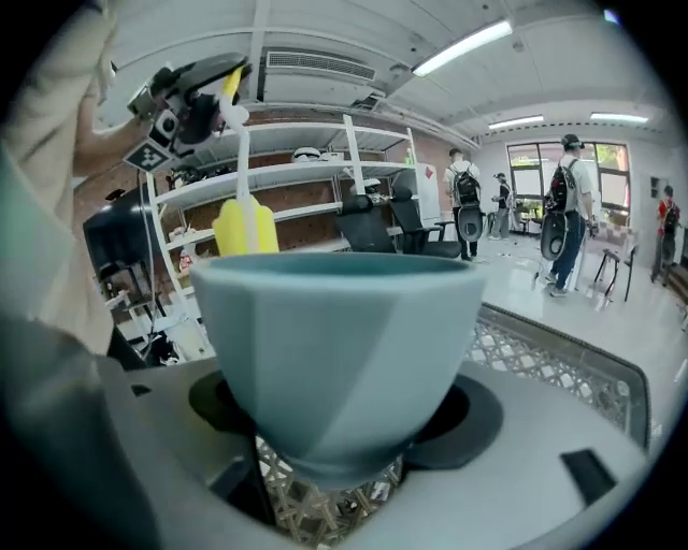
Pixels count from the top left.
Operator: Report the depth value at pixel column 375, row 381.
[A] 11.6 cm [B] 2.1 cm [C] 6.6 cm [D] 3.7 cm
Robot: C
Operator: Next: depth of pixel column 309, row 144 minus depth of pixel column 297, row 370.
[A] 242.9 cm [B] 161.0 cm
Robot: B
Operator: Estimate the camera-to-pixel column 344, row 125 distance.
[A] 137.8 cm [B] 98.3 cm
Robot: A
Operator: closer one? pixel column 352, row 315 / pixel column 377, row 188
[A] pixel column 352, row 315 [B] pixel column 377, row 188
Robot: A
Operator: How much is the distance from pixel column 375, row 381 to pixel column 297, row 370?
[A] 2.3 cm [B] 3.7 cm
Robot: B
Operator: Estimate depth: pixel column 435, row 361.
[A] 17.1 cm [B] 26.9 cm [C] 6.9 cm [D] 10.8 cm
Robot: C
